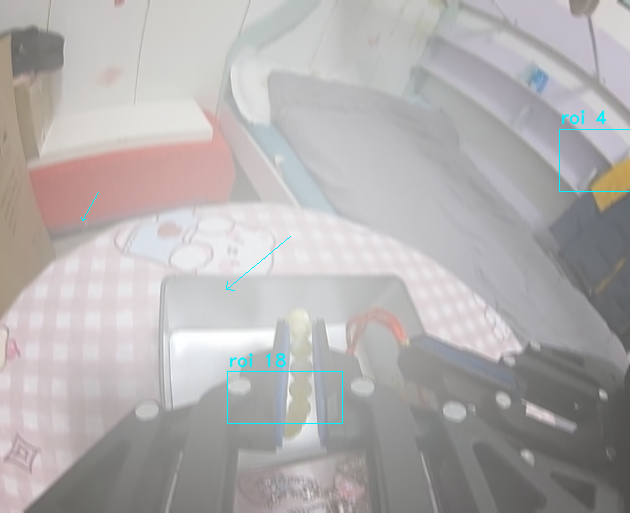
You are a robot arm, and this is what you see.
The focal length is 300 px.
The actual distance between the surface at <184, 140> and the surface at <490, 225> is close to 109.9 cm.
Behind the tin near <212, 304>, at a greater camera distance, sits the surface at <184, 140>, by 74.3 cm.
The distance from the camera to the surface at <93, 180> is 74.2 cm.
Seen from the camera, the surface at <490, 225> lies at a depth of 91.1 cm.
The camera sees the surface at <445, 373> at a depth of 10.4 cm.
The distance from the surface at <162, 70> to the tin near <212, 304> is 119.3 cm.
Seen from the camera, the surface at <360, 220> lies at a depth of 73.5 cm.
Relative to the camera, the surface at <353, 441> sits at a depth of 6.8 cm.
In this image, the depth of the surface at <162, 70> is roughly 90.2 cm.
